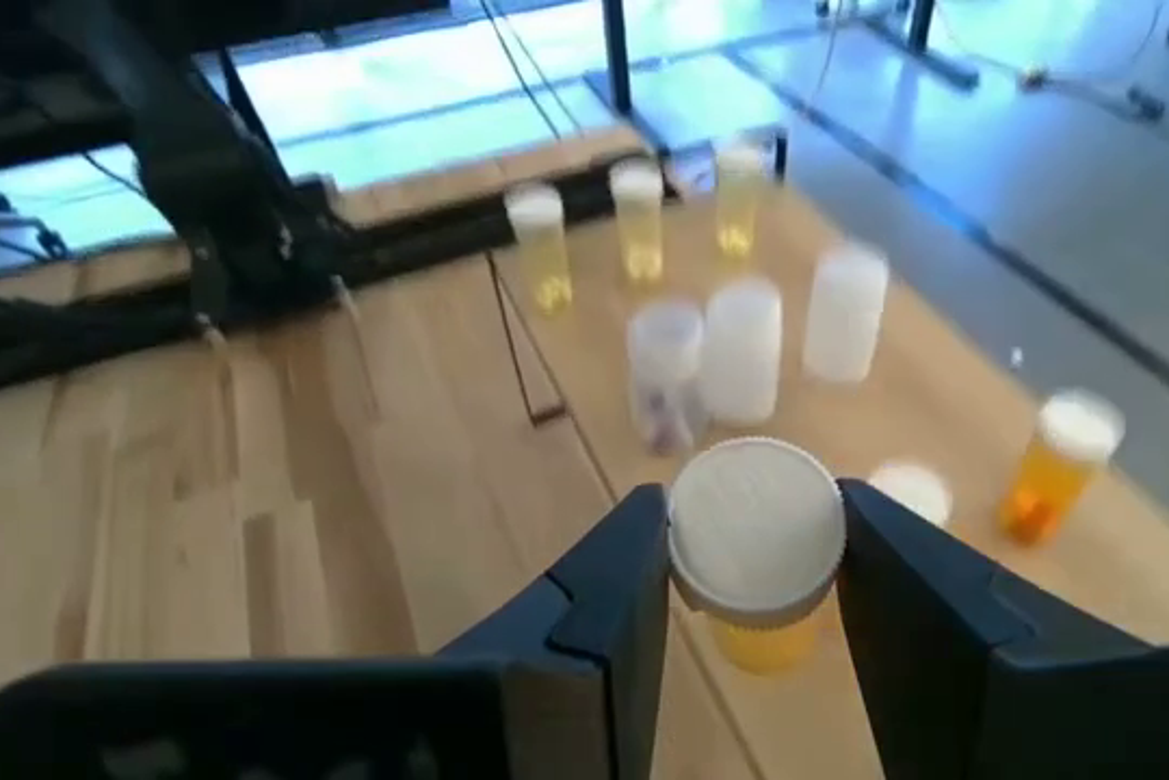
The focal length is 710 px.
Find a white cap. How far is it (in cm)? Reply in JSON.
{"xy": [754, 490], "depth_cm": 9.9}
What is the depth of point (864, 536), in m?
0.09
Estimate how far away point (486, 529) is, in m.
0.46
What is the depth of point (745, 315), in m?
0.28
